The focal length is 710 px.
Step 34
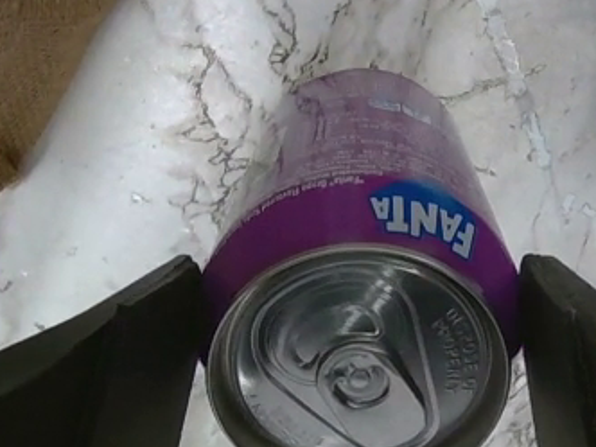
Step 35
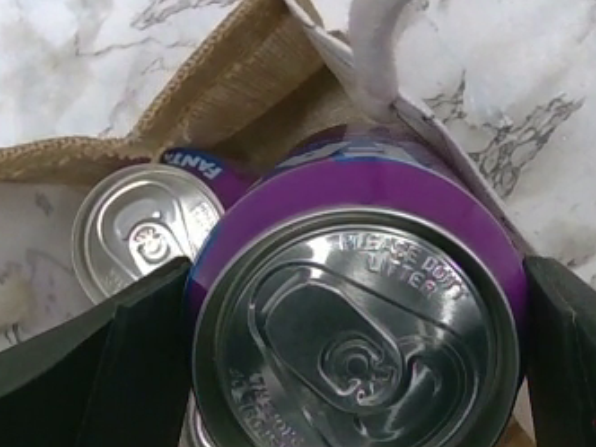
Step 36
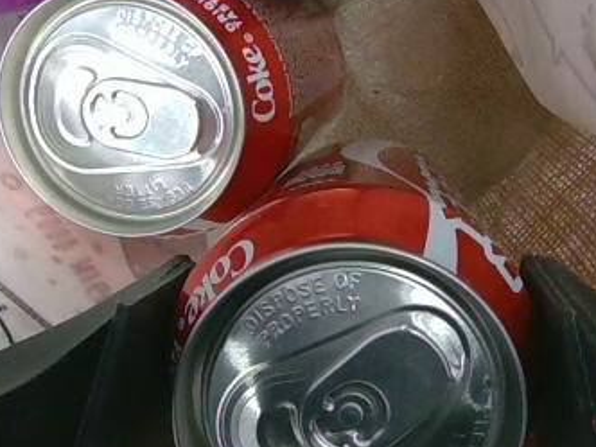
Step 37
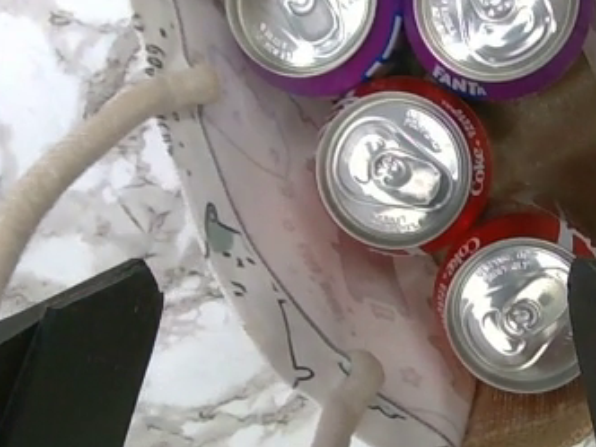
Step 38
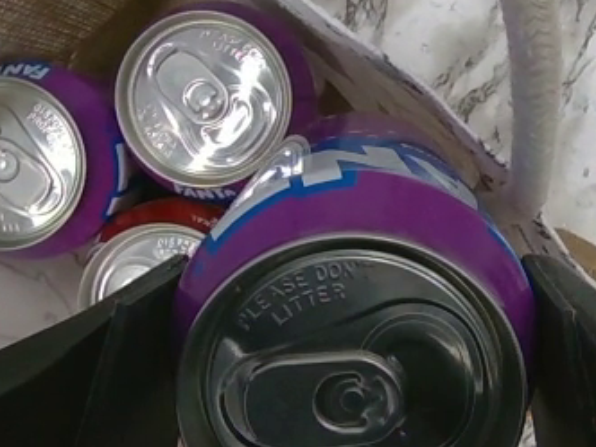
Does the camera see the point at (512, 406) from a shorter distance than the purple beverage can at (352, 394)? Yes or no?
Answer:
no
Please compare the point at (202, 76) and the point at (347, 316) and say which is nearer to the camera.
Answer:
the point at (347, 316)
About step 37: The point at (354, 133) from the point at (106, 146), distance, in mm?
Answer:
about 87 millimetres
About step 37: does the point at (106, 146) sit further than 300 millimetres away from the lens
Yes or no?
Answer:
no
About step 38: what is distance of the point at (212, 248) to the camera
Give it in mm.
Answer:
about 126 millimetres
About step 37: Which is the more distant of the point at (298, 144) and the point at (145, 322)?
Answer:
the point at (298, 144)
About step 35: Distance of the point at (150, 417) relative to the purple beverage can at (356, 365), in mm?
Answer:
about 34 millimetres
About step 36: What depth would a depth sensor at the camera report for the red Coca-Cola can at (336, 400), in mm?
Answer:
about 106 millimetres
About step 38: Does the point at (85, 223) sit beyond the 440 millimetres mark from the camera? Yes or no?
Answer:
no
